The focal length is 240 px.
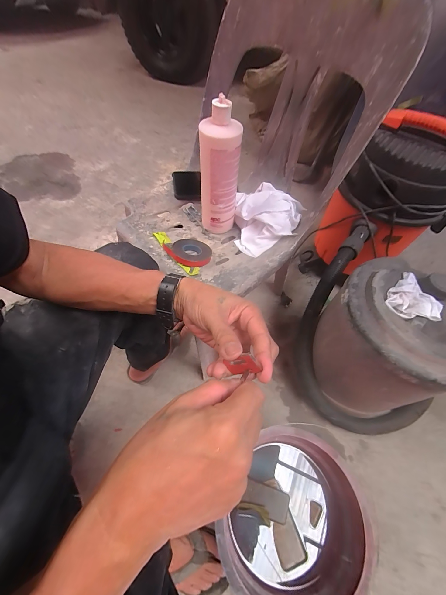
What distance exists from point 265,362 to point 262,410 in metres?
0.586

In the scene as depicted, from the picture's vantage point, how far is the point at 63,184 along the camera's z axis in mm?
1215

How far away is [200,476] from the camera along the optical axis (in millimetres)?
150

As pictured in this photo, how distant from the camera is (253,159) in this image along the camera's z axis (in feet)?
4.880

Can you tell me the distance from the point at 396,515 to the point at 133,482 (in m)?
0.780

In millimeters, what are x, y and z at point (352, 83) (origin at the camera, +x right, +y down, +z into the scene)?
(478, -792, 887)

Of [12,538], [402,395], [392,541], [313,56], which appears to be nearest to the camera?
[12,538]

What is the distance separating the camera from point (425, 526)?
0.578 meters

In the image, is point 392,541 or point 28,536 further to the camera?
point 392,541

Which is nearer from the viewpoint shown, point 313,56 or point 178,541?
point 313,56

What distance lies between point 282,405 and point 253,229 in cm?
52.2

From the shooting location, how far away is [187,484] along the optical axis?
148 millimetres

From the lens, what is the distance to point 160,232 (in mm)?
533

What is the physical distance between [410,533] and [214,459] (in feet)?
2.524

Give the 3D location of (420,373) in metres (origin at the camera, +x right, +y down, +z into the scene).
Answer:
(0.341, 0.132, 0.415)

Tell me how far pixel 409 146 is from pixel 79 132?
1.668m

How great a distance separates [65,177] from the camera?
1235 mm

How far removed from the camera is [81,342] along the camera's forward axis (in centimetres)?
37.9

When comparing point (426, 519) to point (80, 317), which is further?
point (426, 519)

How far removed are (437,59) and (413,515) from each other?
1198 millimetres

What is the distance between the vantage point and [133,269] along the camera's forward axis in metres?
0.330

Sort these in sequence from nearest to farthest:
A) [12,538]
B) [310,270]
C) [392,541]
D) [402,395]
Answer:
1. [12,538]
2. [402,395]
3. [392,541]
4. [310,270]

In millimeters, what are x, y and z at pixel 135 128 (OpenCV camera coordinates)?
(-576, -1117, 1587)
